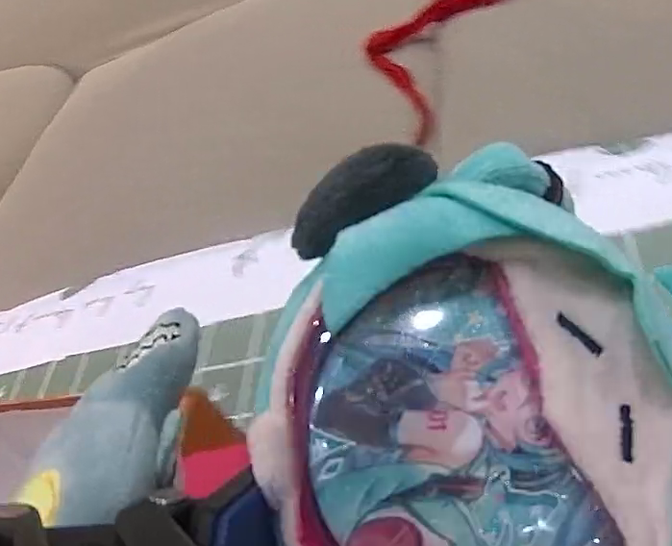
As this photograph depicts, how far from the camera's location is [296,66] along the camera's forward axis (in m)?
0.84

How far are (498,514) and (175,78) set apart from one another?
3.174 ft

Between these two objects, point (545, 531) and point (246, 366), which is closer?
point (545, 531)

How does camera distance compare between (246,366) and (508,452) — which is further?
(246,366)

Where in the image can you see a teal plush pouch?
(482, 399)

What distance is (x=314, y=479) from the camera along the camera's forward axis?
11.3cm

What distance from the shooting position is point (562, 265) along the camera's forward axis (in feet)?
0.38

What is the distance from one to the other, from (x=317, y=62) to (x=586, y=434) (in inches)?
30.15

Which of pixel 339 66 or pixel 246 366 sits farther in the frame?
pixel 339 66

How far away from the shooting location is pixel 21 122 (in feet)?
3.84

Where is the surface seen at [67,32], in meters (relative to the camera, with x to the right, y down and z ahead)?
(-0.526, -0.448, 1.257)

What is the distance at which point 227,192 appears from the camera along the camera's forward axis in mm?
711

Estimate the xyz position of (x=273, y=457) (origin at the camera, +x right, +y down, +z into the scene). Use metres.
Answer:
(-0.010, 0.029, 0.112)

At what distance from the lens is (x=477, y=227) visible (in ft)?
0.38

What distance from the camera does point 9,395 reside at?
2.074 feet

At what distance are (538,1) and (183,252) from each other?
1.450ft

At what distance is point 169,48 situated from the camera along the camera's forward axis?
1096mm

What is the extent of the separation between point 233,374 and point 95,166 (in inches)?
19.71
